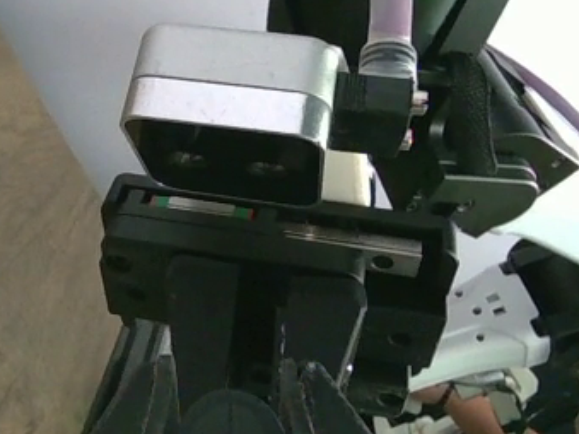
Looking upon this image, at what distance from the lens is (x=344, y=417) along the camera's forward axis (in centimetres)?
7.7

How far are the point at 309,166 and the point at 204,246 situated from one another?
0.049 m

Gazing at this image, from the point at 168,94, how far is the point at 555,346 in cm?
40.9

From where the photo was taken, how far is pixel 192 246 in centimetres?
18.1

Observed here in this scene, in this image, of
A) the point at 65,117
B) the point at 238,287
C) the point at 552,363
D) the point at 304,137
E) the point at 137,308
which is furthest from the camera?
the point at 65,117

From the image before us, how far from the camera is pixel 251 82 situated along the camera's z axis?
13.3 centimetres

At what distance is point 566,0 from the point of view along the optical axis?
0.716m

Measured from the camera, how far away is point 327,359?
16.9cm

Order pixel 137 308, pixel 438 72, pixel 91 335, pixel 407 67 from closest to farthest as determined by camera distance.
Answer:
pixel 407 67 < pixel 137 308 < pixel 438 72 < pixel 91 335

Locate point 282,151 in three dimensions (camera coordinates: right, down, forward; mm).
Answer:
(-2, -14, 138)

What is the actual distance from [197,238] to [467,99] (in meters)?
0.121

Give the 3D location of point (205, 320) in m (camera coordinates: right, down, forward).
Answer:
(-0.021, 0.026, 0.172)

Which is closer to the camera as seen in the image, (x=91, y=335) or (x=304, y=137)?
(x=304, y=137)

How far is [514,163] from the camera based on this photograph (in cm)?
26.8

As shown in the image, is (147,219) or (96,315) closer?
(147,219)

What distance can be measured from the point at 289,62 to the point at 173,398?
7.3 cm

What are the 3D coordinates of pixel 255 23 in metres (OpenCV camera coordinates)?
(-0.037, -0.210, 0.710)

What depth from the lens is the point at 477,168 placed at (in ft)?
0.835

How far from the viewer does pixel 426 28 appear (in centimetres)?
22.0

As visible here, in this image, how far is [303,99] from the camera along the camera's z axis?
13.2 cm

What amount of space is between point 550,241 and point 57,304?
1.279 feet

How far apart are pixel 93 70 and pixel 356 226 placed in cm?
60.1

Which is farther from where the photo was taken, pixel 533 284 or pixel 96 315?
pixel 96 315
